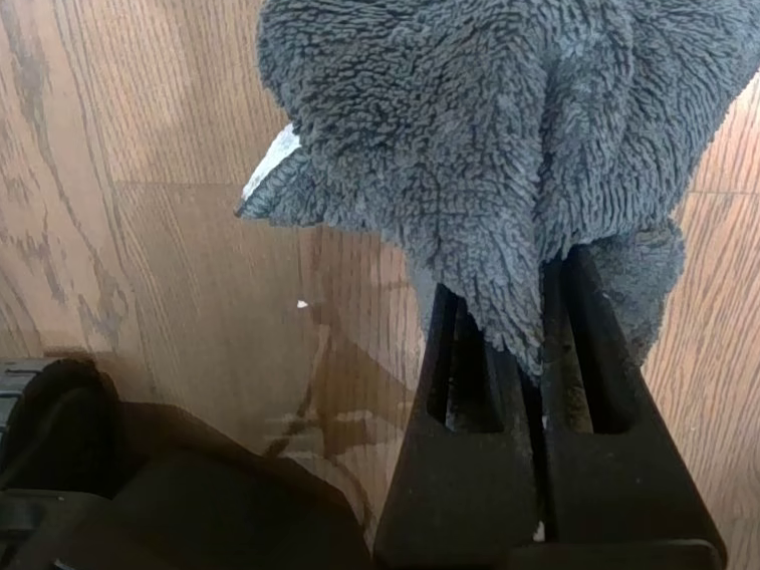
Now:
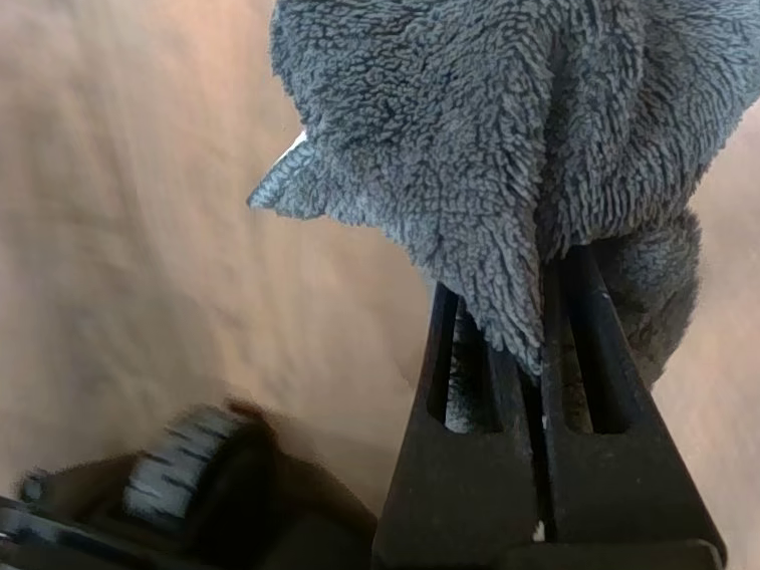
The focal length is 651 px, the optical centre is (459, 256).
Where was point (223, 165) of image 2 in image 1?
out of view
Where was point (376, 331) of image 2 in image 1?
[199, 216]
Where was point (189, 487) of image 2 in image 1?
out of view
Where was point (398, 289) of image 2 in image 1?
[212, 157]
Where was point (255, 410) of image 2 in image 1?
[80, 355]
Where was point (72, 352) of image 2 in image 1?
out of view
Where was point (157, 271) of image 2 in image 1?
out of view
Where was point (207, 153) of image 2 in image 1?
out of view
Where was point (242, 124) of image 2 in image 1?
out of view
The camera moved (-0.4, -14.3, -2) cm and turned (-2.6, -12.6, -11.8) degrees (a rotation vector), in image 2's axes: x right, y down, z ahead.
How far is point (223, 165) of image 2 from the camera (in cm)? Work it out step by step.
Match in image 1: out of view, so can't triangulate
Depth: about 49.2 cm
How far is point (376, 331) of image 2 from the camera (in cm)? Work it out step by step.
Match in image 1: (199, 216)
Lens distortion: small
With the camera's turn undone = (199, 216) rotated by (2.6, 12.6, 11.8) degrees = (368, 154)
Disparity in y = 154 - 331 = -177 px
Pixels from centre = 154 - 256 = -102 px
Depth = (focal length * move down - pixels from centre * move ahead) / disparity = (651 * (-14.3) - (-102) * (-2)) / (-177) = (-9309.3 - 204) / (-177) = -9513.3 / (-177) = 53.7 cm
